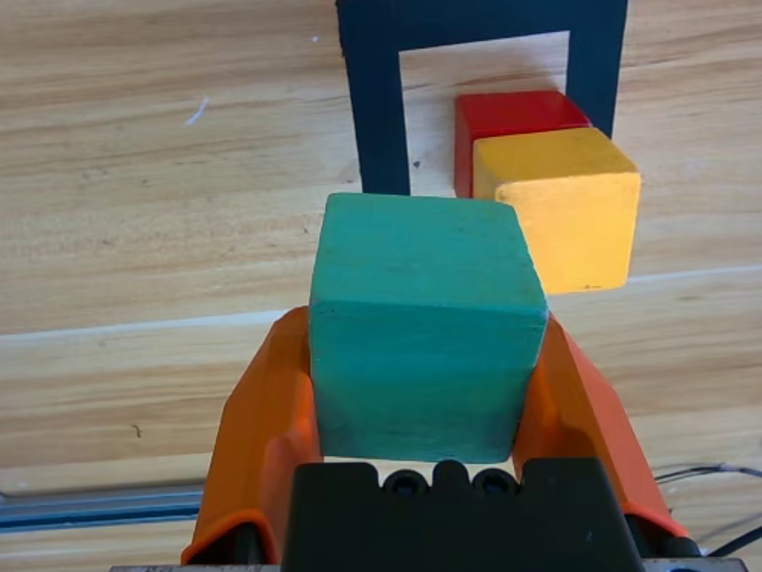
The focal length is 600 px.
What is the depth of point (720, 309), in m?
0.28
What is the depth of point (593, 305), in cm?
28.3
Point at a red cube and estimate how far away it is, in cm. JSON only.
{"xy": [528, 111], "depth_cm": 20.8}
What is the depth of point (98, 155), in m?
0.24
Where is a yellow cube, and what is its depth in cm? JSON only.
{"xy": [572, 186], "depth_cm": 16.3}
